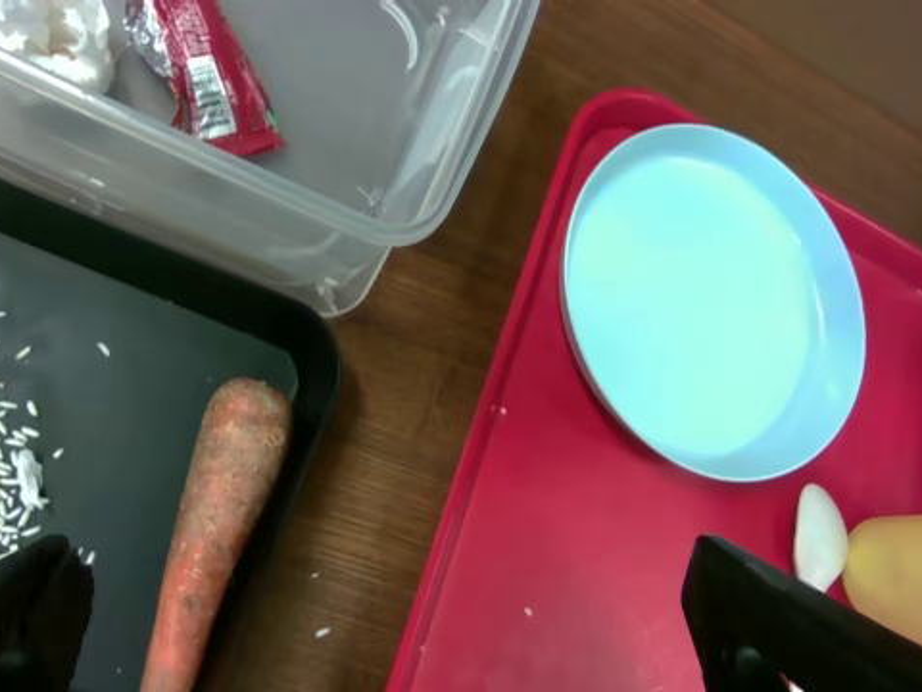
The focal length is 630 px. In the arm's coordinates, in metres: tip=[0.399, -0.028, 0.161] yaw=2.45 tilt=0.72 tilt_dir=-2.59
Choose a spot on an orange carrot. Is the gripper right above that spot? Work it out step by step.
Orange carrot: pixel (214, 510)
Going straight down, the gripper lands at: (273, 517)
Offset right in the image: about -0.022 m
Offset up in the image: about 0.004 m
Image right, in the arm's axes = (cos(yaw), sin(yaw)) = (cos(2.45), sin(2.45)) = (-0.770, 0.638)
Image up, in the arm's axes = (-sin(yaw), cos(yaw)) = (-0.638, -0.770)
Move = offset right * image right + offset up * image up = -0.022 * (-0.770, 0.638) + 0.004 * (-0.638, -0.770) = (0.014, -0.017) m
New position = tip + move = (0.399, -0.028) + (0.014, -0.017) = (0.413, -0.045) m
Distance to move = sqrt(0.014^2 + (-0.017)^2) = 0.022 m
Lined up (within 0.02 m)? 0.022 >= 0.02, so no
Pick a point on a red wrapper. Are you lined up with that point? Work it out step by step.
Red wrapper: pixel (204, 77)
Going straight down, the gripper lands at: (273, 517)
Offset right in the image: about -0.038 m
Offset up in the image: about 0.184 m
Image right, in the arm's axes = (cos(yaw), sin(yaw)) = (cos(2.45), sin(2.45)) = (-0.770, 0.638)
Image up, in the arm's axes = (-sin(yaw), cos(yaw)) = (-0.638, -0.770)
Move = offset right * image right + offset up * image up = -0.038 * (-0.770, 0.638) + 0.184 * (-0.638, -0.770) = (-0.088, -0.166) m
New position = tip + move = (0.399, -0.028) + (-0.088, -0.166) = (0.311, -0.194) m
Distance to move = sqrt((-0.088)^2 + (-0.166)^2) = 0.188 m
Lined up (within 0.02 m)? 0.188 >= 0.02, so no
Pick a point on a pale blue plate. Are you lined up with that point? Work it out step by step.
Pale blue plate: pixel (715, 298)
Going straight down, the gripper lands at: (273, 517)
Offset right in the image: about 0.236 m
Offset up in the image: about 0.113 m
Image right, in the arm's axes = (cos(yaw), sin(yaw)) = (cos(2.45), sin(2.45)) = (-0.770, 0.638)
Image up, in the arm's axes = (-sin(yaw), cos(yaw)) = (-0.638, -0.770)
Move = offset right * image right + offset up * image up = 0.236 * (-0.770, 0.638) + 0.113 * (-0.638, -0.770) = (-0.254, 0.064) m
New position = tip + move = (0.399, -0.028) + (-0.254, 0.064) = (0.145, 0.036) m
Distance to move = sqrt((-0.254)^2 + 0.064^2) = 0.262 m
Lined up (within 0.02 m)? 0.262 >= 0.02, so no
